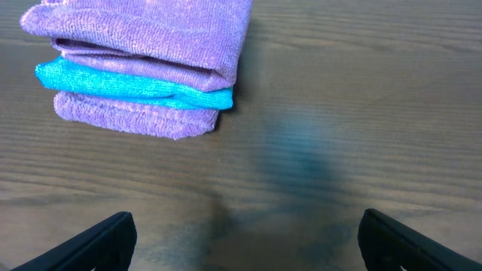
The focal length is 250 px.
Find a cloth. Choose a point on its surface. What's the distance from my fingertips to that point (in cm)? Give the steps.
Where the fingertips would meet: pixel (240, 222), depth: about 9.5 cm
Cloth: pixel (114, 115), depth: about 21.6 cm
Ahead = object depth - fingertip depth = 21.6 - 9.5 = 12.1 cm
Right of the fingertips: about -11.3 cm
Down from the fingertips: about -5.2 cm
Total distance = sqrt(ahead^2 + right^2 + down^2) = sqrt(12.1^2 + (-11.3)^2 + (-5.2)^2) = 17.4 cm
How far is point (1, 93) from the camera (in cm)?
25.6
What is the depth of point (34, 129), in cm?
23.1
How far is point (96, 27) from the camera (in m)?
0.155
